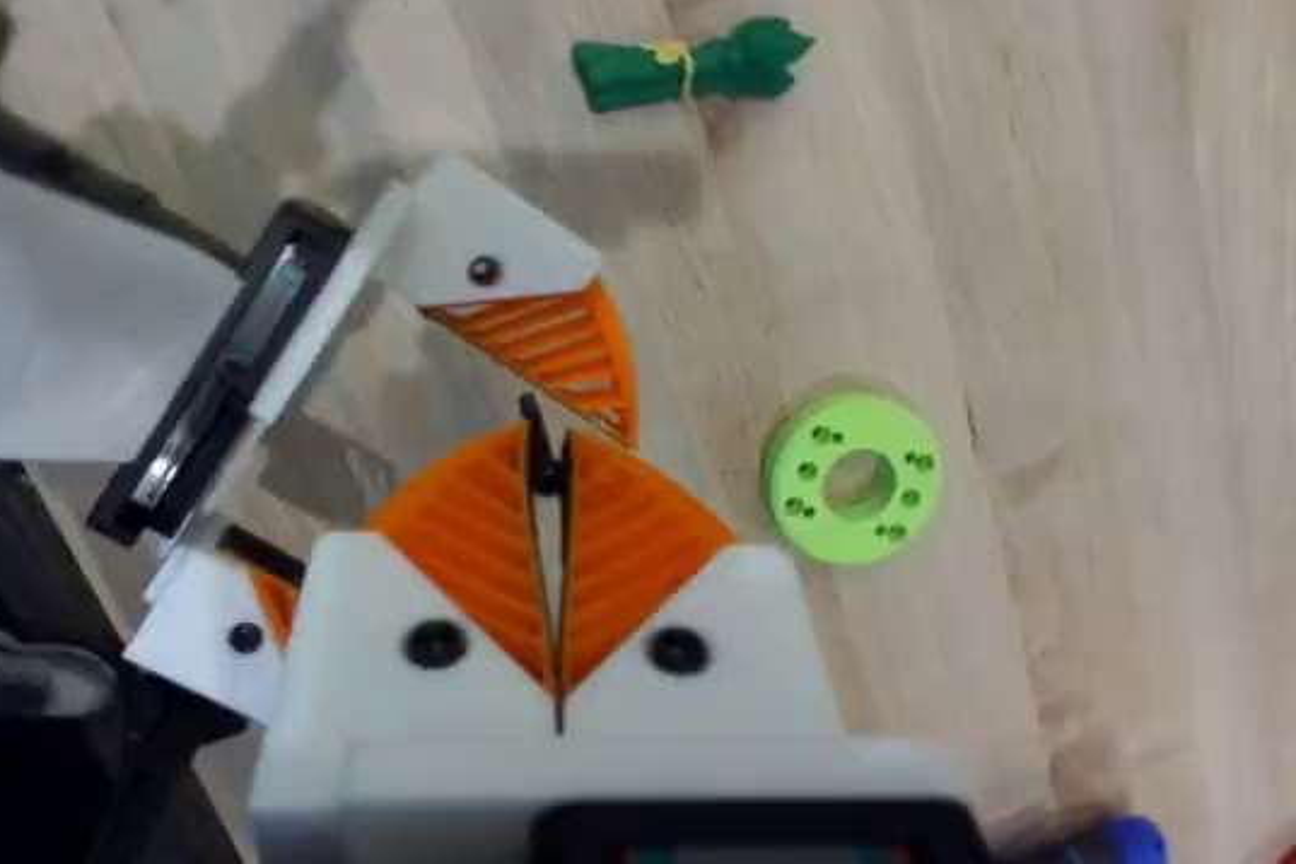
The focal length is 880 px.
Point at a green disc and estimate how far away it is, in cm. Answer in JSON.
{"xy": [853, 454], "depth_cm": 45.6}
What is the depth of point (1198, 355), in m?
0.464
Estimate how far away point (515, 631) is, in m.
0.144
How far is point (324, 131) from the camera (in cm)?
39.5
